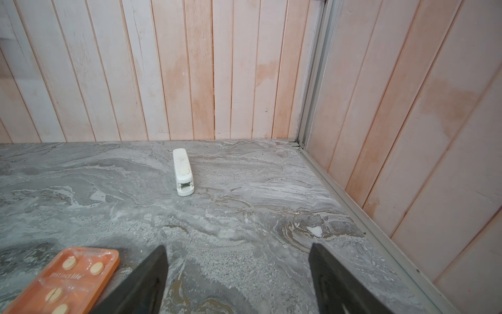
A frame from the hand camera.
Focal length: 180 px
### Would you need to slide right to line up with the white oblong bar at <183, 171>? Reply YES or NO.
NO

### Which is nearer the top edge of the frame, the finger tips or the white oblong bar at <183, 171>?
the white oblong bar at <183, 171>

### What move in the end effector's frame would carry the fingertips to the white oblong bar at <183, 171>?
10.5 centimeters left, 7.9 centimeters down, 20.7 centimeters forward

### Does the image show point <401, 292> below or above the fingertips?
below

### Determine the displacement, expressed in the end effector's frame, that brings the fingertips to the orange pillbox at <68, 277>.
18.0 centimeters left, 10.0 centimeters down, 4.6 centimeters forward

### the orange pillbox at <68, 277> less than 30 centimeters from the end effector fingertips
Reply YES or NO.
YES

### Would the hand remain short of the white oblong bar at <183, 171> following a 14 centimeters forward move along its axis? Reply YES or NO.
YES

